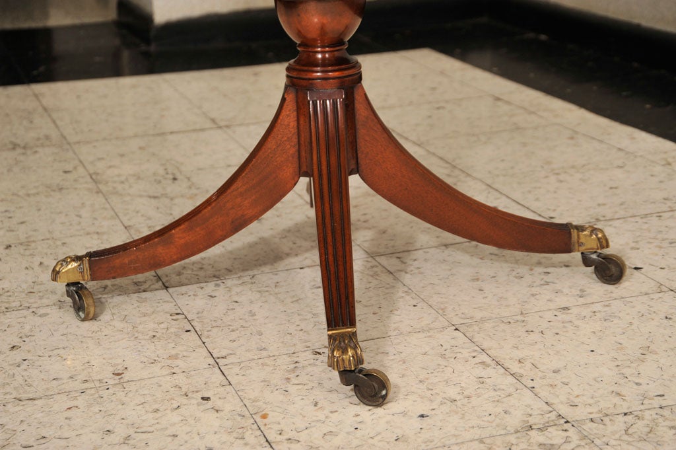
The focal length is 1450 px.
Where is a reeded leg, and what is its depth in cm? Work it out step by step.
Position in the image: (338, 238)
Edge pixels: (322, 92), (360, 400)
Span in pixels = √((360 - 322)² + (400 - 92)²) = 310 px
Actual span ≈ 40.2 cm
Depth = focal length × actual span / span in pixels = 1450 × 40.2 / 310 = 188.0 cm
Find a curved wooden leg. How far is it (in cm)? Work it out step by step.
Position in the image: (452, 201)
Edge pixels: (357, 143), (600, 248)
Span in pixels = √((600 - 357)² + (248 - 143)²) = 265 px
Actual span ≈ 36.9 cm
Depth = focal length × actual span / span in pixels = 1450 × 36.9 / 265 = 201.9 cm
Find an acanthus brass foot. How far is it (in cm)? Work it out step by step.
Position in the image: (587, 238)
Edge pixels: (570, 234), (610, 243)
Span in pixels = √((610 - 570)² + (243 - 234)²) = 41 px
Actual span ≈ 5.9 cm
Depth = focal length × actual span / span in pixels = 1450 × 5.9 / 41 = 208.7 cm
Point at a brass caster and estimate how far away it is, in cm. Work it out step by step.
Position in the image: (368, 385)
Edge pixels: (338, 371), (389, 394)
Span in pixels = √((389 - 338)² + (394 - 371)²) = 56 px
Actual span ≈ 7.0 cm
Depth = focal length × actual span / span in pixels = 1450 × 7.0 / 56 = 181.2 cm
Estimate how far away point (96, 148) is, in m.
2.926
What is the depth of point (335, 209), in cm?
188.0
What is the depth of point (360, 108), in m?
1.909
